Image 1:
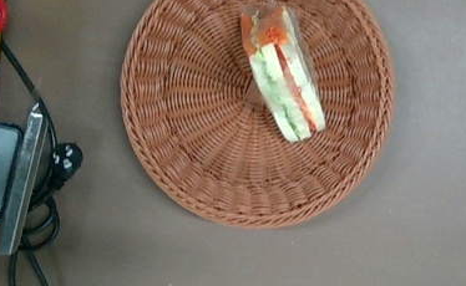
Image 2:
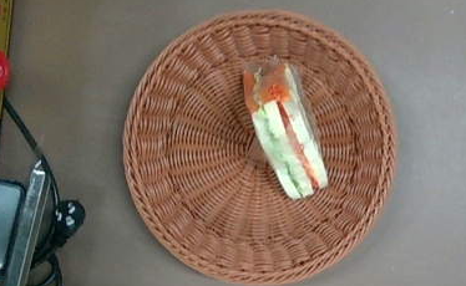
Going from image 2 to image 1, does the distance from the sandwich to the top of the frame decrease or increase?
decrease
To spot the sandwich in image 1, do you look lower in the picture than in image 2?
no
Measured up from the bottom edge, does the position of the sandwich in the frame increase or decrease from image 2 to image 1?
increase
